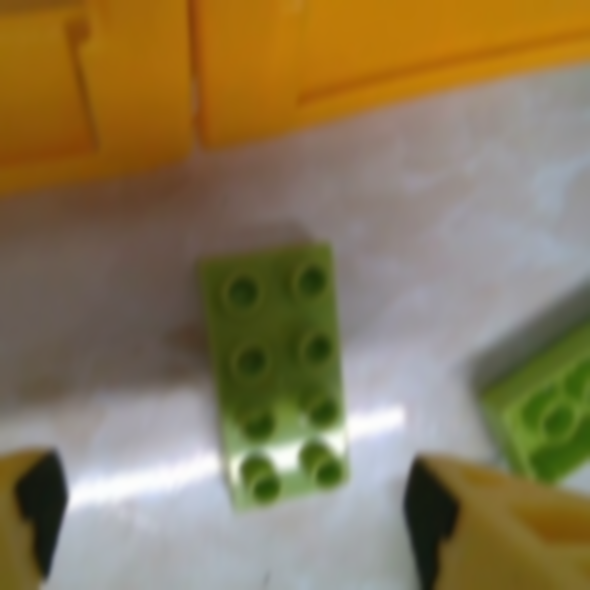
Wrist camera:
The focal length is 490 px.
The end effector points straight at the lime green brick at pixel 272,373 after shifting 9 mm right and 6 mm up.
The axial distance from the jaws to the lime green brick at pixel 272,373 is 26 mm.
